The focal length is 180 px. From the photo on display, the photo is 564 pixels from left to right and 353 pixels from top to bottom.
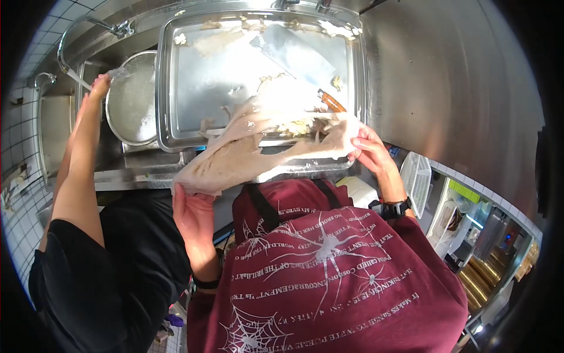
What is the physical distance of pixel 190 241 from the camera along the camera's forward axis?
285 millimetres

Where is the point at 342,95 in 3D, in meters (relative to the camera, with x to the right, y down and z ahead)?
(0.201, -0.223, 0.470)

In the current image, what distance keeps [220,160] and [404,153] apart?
1.35m

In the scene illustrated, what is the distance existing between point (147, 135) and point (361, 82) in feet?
2.51

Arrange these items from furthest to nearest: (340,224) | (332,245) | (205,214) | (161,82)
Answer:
(161,82) → (205,214) → (340,224) → (332,245)

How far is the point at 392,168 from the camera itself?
343mm

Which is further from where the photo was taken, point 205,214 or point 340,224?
point 205,214

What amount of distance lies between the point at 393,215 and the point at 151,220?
0.57m

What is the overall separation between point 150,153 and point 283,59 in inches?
27.83

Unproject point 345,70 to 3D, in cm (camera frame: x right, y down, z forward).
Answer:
(21.3, -30.2, 44.7)

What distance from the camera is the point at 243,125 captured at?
439 mm

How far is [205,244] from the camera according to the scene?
0.30 meters

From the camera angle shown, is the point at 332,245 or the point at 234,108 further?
the point at 234,108

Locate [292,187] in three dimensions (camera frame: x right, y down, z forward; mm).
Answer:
(44, 38, 431)

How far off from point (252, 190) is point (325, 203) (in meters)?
0.20

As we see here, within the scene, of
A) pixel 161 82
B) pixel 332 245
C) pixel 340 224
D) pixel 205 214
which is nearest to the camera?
pixel 332 245

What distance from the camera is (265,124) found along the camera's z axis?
0.45m

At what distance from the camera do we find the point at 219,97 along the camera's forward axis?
0.42 metres

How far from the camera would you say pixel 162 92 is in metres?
0.37

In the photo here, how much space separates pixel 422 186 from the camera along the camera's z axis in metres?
1.12

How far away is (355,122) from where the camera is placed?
0.34m

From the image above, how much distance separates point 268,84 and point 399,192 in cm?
41.6
